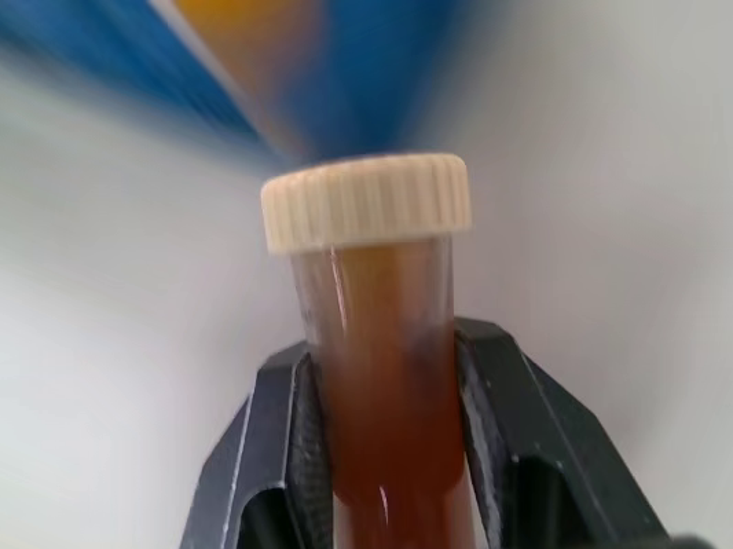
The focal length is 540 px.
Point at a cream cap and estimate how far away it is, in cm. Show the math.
Pixel: (413, 196)
Endpoints: (262, 212), (467, 190)
Apparent size = √((467 − 262)² + (212 − 190)²) = 206 px
Actual size ≈ 3.1 cm
Depth = focal length × actual size / apparent size = 540 × 3.1 / 206 = 8.1 cm
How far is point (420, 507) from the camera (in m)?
0.086
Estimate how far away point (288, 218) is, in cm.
7.9
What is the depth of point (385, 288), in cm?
7.7
